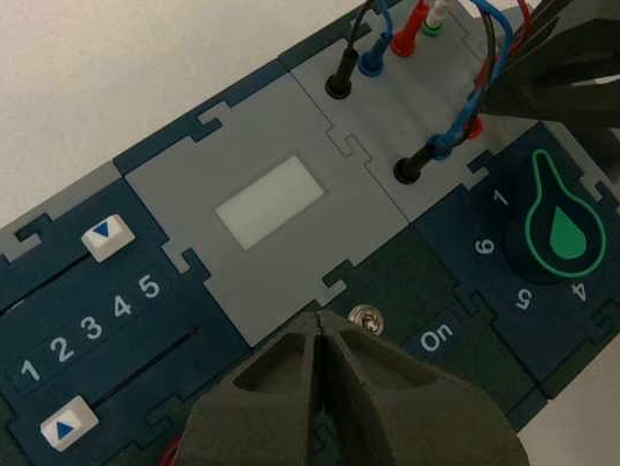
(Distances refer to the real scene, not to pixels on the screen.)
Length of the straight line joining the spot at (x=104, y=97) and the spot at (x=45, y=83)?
roughly 0.038m
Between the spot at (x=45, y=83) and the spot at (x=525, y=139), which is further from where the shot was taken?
the spot at (x=45, y=83)
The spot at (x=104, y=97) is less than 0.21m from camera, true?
no
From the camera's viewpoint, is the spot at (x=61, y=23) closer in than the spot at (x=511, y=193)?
no
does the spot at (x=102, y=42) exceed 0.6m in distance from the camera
no
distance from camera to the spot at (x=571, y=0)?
roughly 0.208m
